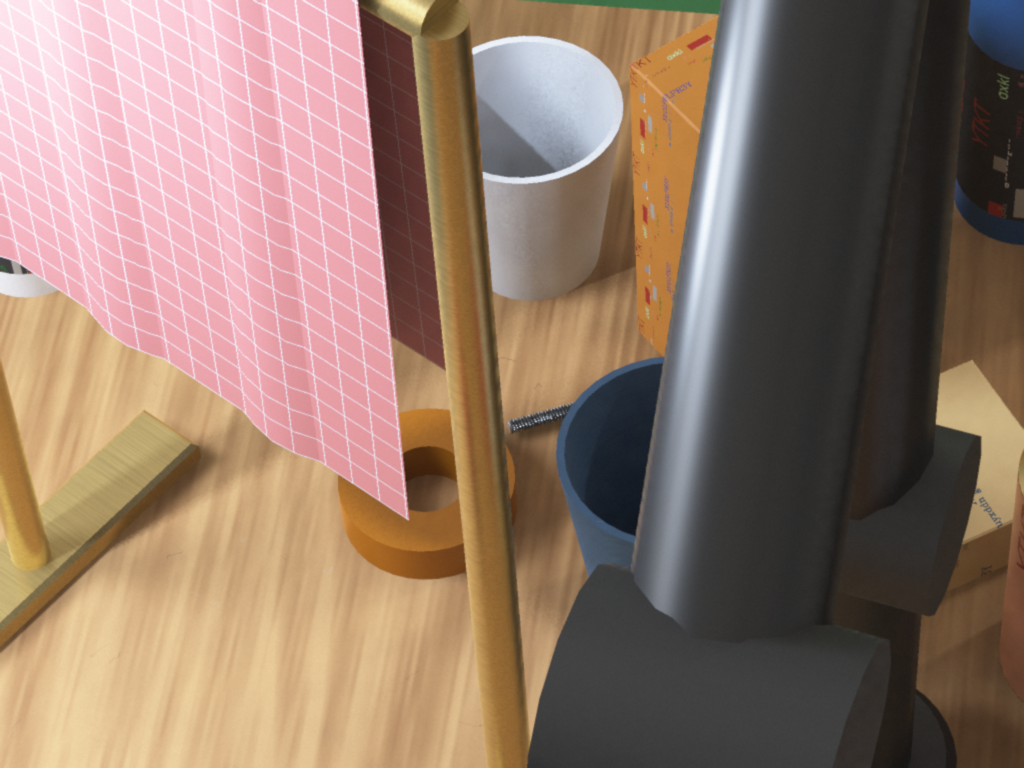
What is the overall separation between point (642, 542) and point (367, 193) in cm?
21.4

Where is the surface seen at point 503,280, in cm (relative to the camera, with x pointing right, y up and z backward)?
(-0.3, 4.2, -145.8)

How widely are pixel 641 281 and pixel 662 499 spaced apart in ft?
2.06

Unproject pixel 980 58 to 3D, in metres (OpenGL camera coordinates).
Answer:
(0.185, 0.128, -1.403)

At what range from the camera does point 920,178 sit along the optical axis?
1.01 metres

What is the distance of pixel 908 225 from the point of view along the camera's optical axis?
40.38 inches

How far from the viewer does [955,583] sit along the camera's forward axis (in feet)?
4.48

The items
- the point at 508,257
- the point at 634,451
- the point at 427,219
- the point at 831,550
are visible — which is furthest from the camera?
the point at 508,257

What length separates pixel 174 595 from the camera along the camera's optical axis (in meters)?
1.38

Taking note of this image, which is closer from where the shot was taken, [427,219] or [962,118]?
[427,219]

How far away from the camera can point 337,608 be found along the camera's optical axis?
54.21 inches

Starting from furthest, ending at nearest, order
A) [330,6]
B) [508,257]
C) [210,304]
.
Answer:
[508,257] → [210,304] → [330,6]

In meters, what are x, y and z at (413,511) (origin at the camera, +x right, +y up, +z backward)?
(-0.038, -0.049, -1.380)

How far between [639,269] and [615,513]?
0.12m

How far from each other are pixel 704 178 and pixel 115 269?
1.157ft

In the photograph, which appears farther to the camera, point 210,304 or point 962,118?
point 962,118

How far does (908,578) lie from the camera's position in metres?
1.13

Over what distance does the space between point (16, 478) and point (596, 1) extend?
80.8 cm

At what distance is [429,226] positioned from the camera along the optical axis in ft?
3.36

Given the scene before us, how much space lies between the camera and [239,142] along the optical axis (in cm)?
101.4

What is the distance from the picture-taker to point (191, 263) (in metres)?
1.09

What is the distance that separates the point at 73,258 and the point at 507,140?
36.4 cm
